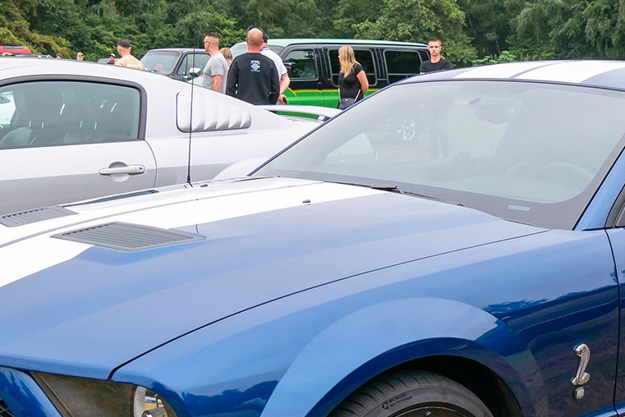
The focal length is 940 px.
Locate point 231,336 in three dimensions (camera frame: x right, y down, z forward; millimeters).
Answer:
(-170, 271, 1983)

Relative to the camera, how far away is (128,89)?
5.57 meters

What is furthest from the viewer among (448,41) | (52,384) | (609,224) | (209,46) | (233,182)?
(448,41)

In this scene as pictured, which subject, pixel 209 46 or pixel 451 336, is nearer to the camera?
pixel 451 336

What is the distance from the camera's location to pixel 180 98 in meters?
5.70

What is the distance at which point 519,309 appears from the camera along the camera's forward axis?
92.4 inches

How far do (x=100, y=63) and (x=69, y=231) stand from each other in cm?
347

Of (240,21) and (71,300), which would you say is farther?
(240,21)

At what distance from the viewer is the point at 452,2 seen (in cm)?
6492

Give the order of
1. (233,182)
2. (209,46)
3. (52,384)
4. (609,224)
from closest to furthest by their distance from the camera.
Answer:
(52,384)
(609,224)
(233,182)
(209,46)

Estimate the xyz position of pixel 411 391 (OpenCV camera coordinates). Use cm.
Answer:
(23, 42, 213)

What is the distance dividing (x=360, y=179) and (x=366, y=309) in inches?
44.5

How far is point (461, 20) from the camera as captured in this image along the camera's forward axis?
65.4 meters

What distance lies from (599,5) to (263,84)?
54.7 metres

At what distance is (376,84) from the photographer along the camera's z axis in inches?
679

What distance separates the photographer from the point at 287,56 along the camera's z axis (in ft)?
55.0

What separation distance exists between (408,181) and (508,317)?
87 centimetres

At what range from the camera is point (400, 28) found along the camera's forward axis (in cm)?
6368

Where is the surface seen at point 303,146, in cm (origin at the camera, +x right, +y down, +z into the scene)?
(-3, -24, 366)

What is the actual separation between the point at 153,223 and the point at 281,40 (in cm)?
1500

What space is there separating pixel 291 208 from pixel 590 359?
96 cm

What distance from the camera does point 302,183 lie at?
3.20 metres

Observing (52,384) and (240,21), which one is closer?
(52,384)
